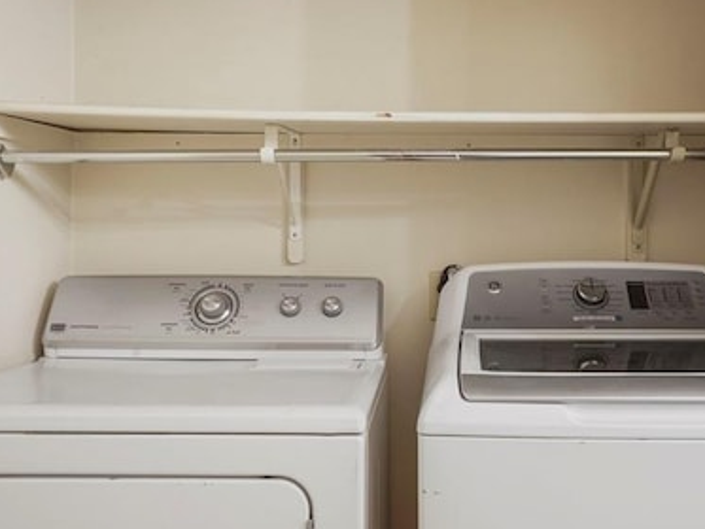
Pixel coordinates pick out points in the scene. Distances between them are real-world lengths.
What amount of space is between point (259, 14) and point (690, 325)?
1247mm

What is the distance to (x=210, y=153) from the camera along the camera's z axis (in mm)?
1441

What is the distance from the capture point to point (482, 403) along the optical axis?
1.01 m

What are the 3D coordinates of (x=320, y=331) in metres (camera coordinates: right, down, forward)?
(-0.06, 0.14, 1.46)

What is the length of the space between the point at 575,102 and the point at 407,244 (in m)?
0.55

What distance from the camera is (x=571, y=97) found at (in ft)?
5.32

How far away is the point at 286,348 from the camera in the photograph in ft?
4.77

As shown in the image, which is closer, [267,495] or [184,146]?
[267,495]

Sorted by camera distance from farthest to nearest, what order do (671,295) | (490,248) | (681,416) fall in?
(490,248)
(671,295)
(681,416)

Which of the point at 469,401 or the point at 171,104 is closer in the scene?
the point at 469,401

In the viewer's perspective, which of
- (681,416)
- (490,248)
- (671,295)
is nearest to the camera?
(681,416)

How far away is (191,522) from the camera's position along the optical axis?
1.03m

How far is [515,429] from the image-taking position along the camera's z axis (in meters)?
0.98

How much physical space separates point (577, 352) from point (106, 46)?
135 cm

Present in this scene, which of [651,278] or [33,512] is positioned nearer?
[33,512]

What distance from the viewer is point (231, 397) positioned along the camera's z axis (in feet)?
3.67

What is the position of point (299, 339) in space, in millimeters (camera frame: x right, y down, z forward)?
(-107, 155, 1451)

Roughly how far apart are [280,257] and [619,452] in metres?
0.98

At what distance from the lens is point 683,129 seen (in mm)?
1453

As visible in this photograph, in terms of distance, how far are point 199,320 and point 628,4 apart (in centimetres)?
126

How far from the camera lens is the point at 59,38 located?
169cm

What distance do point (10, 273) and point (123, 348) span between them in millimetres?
289

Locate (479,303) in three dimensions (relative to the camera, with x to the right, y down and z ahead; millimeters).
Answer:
(275, 83, 1454)
